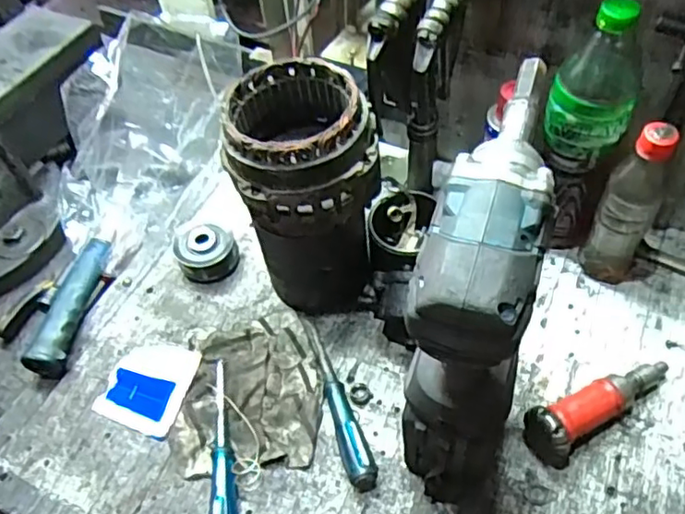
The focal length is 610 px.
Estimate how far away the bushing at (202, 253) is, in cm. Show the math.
Edges: (173, 253), (239, 253)
True span across the line of sight ≈ 7.5 cm
Apparent span = 239 - 173 = 66 px
Distance = focal length · true span / apparent span = 610 · 7.5 / 66 = 69.3 cm
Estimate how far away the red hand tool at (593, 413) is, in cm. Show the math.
Edges: (546, 465), (663, 361)
True span across the line of sight ≈ 14.6 cm
Apparent span = √((663 - 546)² + (465 - 361)²) = 157 px
Distance = focal length · true span / apparent span = 610 · 14.6 / 157 = 56.7 cm
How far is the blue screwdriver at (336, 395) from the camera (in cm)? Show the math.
Edges: (299, 316), (371, 490)
True span across the line of sight ≈ 18.4 cm
Apparent span = √((371 - 299)² + (490 - 316)²) = 188 px
Distance = focal length · true span / apparent span = 610 · 18.4 / 188 = 59.7 cm
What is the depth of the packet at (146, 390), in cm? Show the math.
Edges: (174, 344), (135, 431)
True span across the line of sight ≈ 9.6 cm
Apparent span = √((174 - 135)² + (431 - 344)²) = 95 px
Distance = focal length · true span / apparent span = 610 · 9.6 / 95 = 61.6 cm
